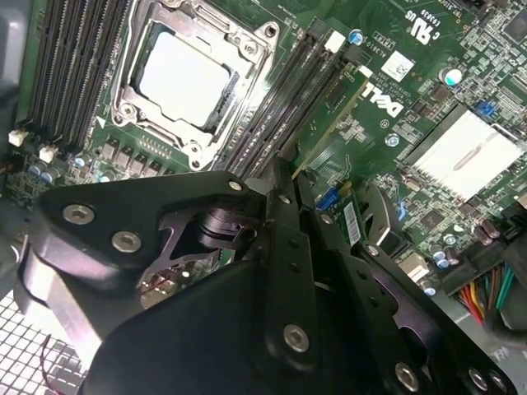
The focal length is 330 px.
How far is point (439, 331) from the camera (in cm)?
9.4
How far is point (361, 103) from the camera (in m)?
0.186
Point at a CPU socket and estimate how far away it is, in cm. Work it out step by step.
Location: (191, 67)
Edges: (118, 62), (247, 99)
Apparent size = √((247 - 118)² + (99 - 62)²) = 134 px
True size ≈ 7.7 cm
Depth = focal length · true size / apparent size = 330 · 7.7 / 134 = 19.0 cm
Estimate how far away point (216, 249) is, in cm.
11.2
